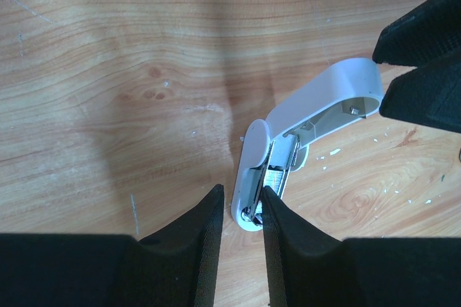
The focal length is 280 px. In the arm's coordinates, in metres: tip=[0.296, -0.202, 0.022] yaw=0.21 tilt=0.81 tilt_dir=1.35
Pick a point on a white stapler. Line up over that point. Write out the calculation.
White stapler: pixel (339, 98)
Spot straight below the gripper: (237, 188)
Error right in the image ≈ 0.015 m
Error up in the image ≈ 0.047 m
Image right, in the arm's axes = (cos(yaw), sin(yaw)) = (cos(0.21), sin(0.21)) = (0.978, 0.208)
Image up, in the arm's axes = (-sin(yaw), cos(yaw)) = (-0.208, 0.978)
Move = error right × image right + error up × image up = 0.015 × (0.978, 0.208) + 0.047 × (-0.208, 0.978) = (0.005, 0.049) m
Target = tip + move = (0.296, -0.202) + (0.005, 0.049) = (0.301, -0.153) m
Distance to move = √(0.005² + 0.049²) = 0.049 m
Already lined up (within 0.02 m)? 0.049 ≥ 0.02, so no
